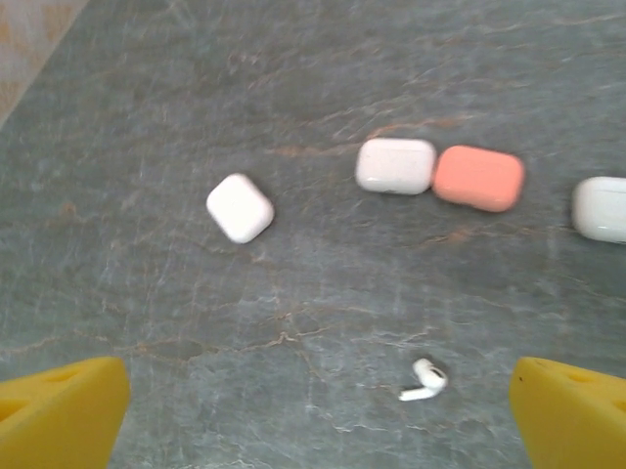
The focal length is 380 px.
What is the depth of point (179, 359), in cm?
30.5
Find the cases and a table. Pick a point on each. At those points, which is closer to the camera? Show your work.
Cases: at (394, 165), depth ≈ 29.5 cm
Table: at (147, 98), depth ≈ 41.8 cm
Depths: 29.5 < 41.8
Answer: cases
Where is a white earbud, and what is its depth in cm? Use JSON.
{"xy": [424, 380], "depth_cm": 24.6}
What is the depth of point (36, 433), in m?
0.065
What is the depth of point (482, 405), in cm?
24.3
